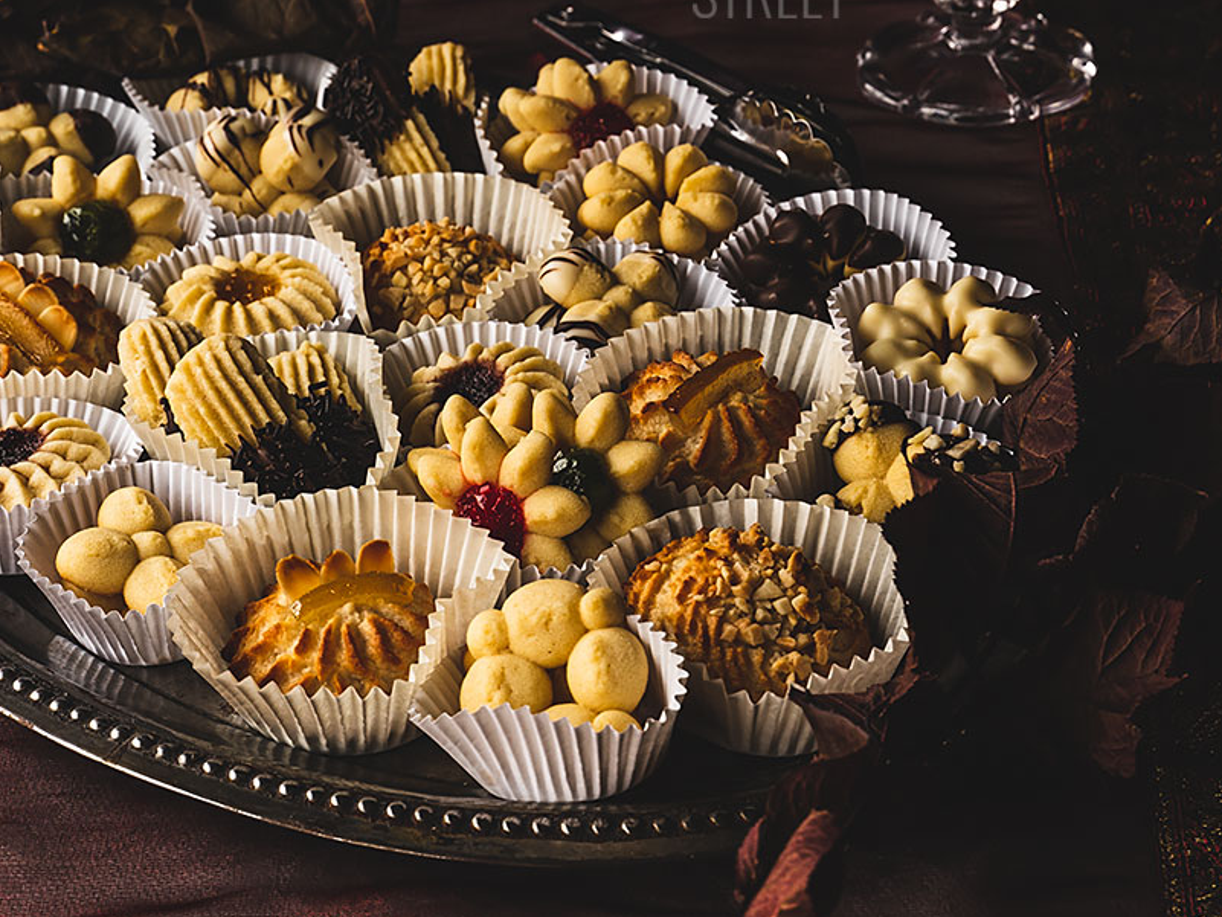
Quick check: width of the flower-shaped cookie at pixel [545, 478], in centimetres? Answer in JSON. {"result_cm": 5.0}
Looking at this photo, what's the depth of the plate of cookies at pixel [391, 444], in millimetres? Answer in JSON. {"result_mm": 580}
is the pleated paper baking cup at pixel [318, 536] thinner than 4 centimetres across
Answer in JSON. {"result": false}
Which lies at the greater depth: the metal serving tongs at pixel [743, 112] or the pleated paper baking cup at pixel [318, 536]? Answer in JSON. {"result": "metal serving tongs"}
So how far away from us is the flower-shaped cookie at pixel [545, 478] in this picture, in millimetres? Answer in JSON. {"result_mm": 556}
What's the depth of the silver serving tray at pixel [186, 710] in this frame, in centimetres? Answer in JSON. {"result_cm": 53.4}
